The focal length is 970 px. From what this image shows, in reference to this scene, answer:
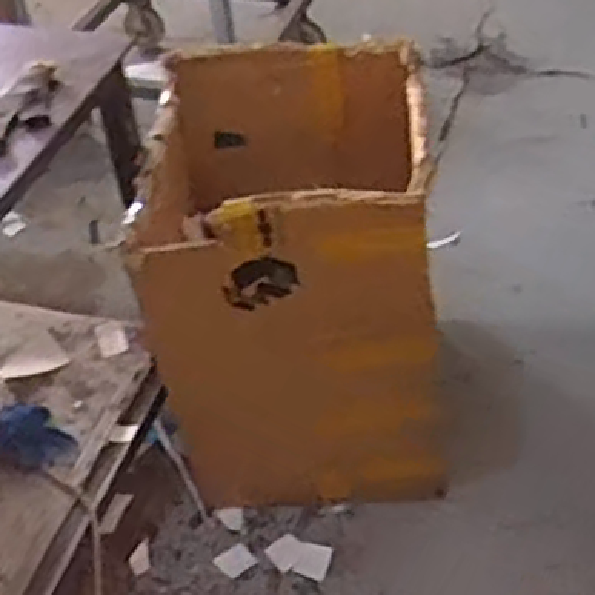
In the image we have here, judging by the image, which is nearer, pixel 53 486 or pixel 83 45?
pixel 83 45

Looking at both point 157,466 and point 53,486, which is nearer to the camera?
point 53,486

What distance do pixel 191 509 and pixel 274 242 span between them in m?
0.63

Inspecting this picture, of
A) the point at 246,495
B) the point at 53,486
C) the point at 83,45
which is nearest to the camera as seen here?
the point at 83,45

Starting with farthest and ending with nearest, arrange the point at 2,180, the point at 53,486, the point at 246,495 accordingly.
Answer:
the point at 246,495 > the point at 53,486 > the point at 2,180

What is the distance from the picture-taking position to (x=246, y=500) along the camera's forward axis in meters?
1.76

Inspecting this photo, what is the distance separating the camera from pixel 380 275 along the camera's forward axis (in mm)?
1369

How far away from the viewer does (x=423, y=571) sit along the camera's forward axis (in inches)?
63.15

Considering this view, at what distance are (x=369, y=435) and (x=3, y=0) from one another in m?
1.47

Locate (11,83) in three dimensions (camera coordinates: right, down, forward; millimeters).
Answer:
(-390, -292, 1318)

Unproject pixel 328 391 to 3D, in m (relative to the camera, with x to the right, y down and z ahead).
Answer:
(0.050, 0.152, 1.582)

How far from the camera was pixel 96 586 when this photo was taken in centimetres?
161.4

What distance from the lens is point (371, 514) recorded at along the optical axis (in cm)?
168.7

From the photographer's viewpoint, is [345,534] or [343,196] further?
[345,534]

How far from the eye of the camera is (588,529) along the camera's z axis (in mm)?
1653

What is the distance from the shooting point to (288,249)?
1340mm

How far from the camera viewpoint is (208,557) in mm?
1663

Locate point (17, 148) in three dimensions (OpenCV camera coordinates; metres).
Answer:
(-0.353, -0.189, 1.224)

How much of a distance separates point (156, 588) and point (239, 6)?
1.73 meters

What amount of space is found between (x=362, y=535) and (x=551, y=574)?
0.32 m

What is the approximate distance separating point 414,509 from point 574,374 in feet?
1.56

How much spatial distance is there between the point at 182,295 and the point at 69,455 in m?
0.39

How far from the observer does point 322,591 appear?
159.7 cm
